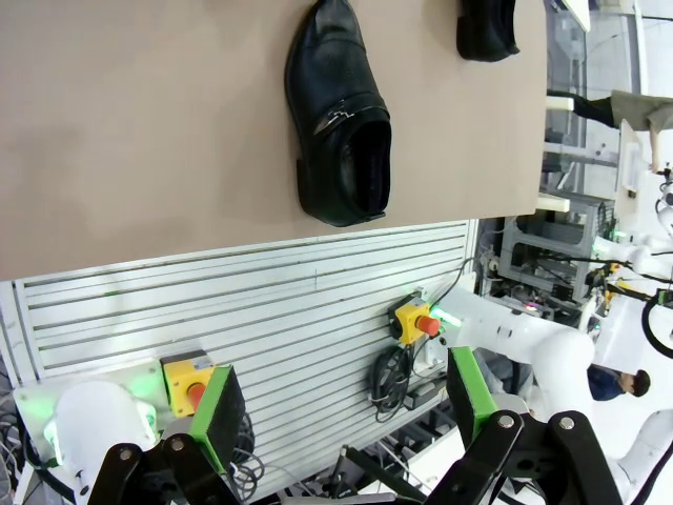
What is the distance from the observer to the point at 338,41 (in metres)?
0.378

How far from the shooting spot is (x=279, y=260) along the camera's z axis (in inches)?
24.40

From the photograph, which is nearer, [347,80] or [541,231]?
[347,80]

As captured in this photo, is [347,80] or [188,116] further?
[347,80]

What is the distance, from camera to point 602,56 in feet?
10.101

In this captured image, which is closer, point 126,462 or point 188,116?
point 126,462

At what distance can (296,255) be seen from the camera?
64.0cm

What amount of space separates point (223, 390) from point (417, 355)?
0.858 m

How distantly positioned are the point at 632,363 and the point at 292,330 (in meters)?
2.699

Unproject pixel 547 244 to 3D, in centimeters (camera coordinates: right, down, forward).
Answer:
(142.6, -9.8, 235.4)

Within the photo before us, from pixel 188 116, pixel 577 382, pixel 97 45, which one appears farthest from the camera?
pixel 577 382

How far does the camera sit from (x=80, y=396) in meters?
0.413

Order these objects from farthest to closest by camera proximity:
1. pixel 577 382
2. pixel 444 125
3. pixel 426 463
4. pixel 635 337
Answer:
pixel 635 337
pixel 426 463
pixel 577 382
pixel 444 125

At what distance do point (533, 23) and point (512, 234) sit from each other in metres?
2.058

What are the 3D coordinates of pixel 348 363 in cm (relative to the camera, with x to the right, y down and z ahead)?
(2.0, 22.2, 79.0)

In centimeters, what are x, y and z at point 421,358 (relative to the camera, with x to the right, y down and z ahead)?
(20.9, 25.3, 93.7)

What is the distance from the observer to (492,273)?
2.738 metres

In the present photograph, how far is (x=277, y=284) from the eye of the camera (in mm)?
629

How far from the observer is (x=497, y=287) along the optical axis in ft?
9.358

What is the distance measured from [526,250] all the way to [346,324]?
233.6 centimetres

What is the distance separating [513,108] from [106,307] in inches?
33.25

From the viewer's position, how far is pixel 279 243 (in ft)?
2.008

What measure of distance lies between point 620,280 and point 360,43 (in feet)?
10.291
